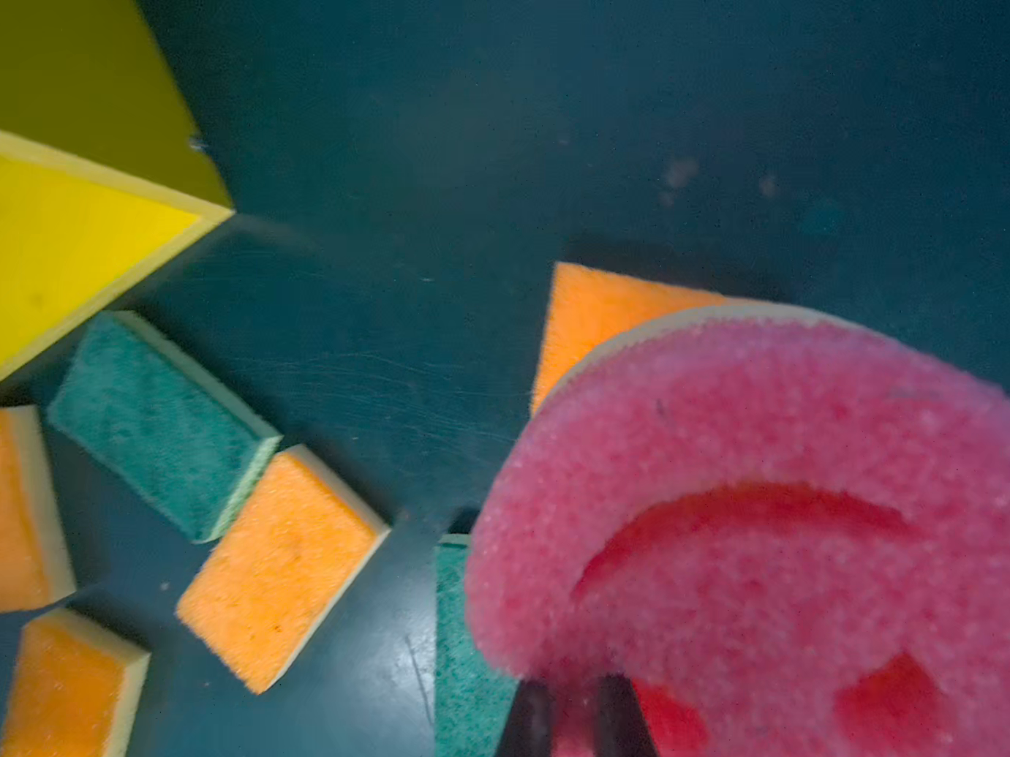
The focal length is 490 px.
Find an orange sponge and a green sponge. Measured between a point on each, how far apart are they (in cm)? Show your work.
Orange sponge: at (306, 535), depth ~ 26.3 cm
Green sponge: at (155, 418), depth ~ 27.1 cm
Offset in the image plane ~ 10.5 cm
Depth offset = 27.1 - 26.3 = 0.8 cm
Distance = sqrt(offset in the image plane**2 + depth offset**2) = sqrt(10.5**2 + 0.8**2) = 10.5 cm
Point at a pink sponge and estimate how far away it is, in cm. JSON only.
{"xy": [935, 614], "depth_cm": 8.2}
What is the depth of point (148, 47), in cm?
26.7
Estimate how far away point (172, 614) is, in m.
0.31
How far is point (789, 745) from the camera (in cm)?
9.1
